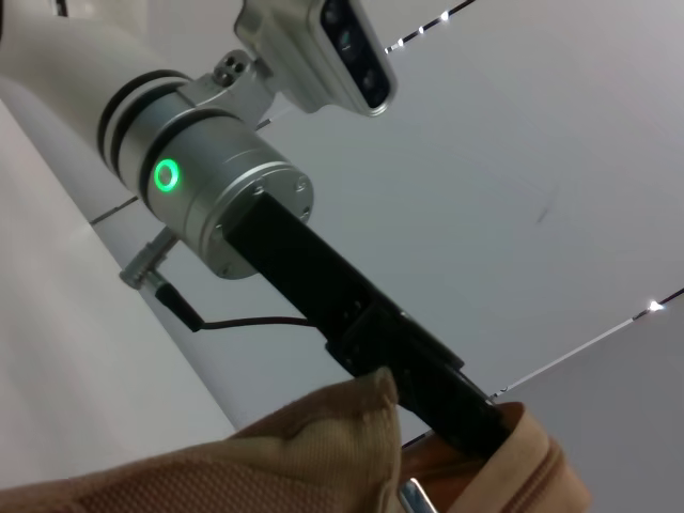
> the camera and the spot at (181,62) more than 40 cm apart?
yes
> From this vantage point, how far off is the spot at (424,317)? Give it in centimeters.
Estimated at 73.2 cm.
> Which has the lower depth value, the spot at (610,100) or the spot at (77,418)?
Pretty sure it's the spot at (77,418).
